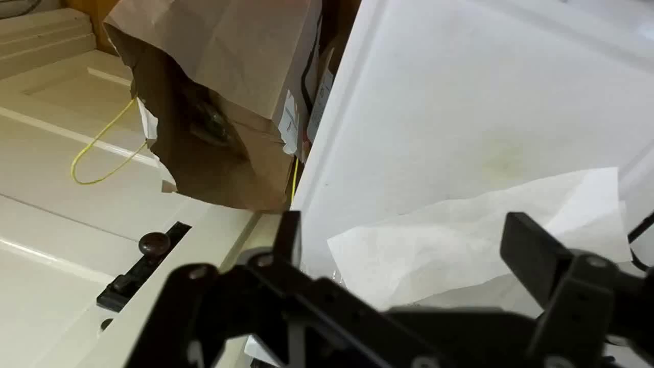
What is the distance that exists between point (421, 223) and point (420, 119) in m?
0.12

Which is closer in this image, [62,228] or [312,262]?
[312,262]

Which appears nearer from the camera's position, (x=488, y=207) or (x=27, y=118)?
(x=488, y=207)

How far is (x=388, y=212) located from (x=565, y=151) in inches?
6.88

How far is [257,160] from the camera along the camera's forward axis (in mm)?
683

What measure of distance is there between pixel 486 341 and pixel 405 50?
274 millimetres

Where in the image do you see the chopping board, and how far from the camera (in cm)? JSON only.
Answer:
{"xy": [434, 107], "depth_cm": 33.4}

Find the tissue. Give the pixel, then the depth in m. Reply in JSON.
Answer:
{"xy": [449, 248], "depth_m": 0.411}

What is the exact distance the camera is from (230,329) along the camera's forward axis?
11.4 cm

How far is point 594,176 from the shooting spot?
1.095 feet

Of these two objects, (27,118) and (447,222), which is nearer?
(447,222)

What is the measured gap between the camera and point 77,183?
92.6 centimetres

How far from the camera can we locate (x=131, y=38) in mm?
439

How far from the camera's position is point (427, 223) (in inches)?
15.94

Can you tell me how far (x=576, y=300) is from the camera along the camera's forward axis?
90mm

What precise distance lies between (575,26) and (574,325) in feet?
0.92

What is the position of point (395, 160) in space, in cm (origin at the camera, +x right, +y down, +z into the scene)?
(6.5, -2.5, 37.2)

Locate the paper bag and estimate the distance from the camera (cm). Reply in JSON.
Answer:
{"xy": [234, 56], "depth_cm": 50.4}

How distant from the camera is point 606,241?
0.33m

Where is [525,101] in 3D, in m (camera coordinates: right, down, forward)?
(0.164, -0.070, 0.314)
